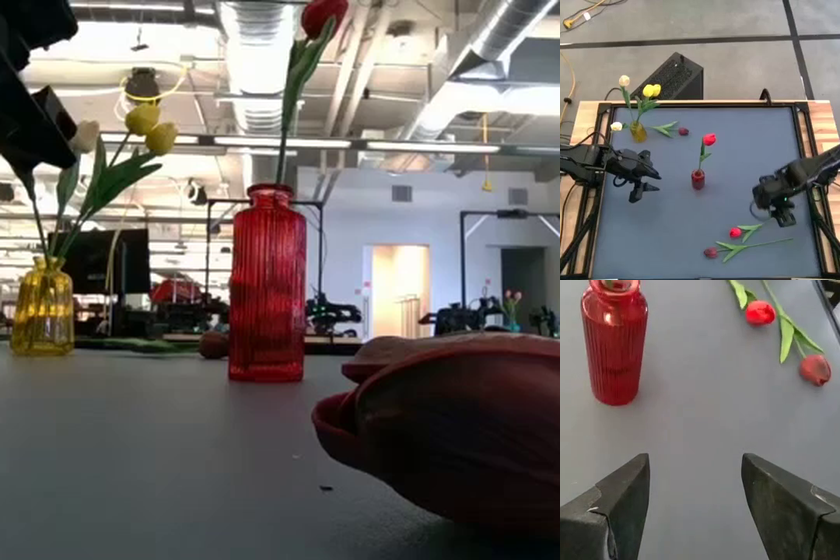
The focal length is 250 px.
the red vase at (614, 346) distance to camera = 7.6 in
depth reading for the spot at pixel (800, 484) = 3.1 in
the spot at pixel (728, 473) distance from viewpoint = 10.8 in
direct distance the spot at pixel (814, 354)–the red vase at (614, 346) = 12.7 in
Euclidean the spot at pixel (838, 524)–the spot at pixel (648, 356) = 11.5 in
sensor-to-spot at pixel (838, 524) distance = 2.2 in
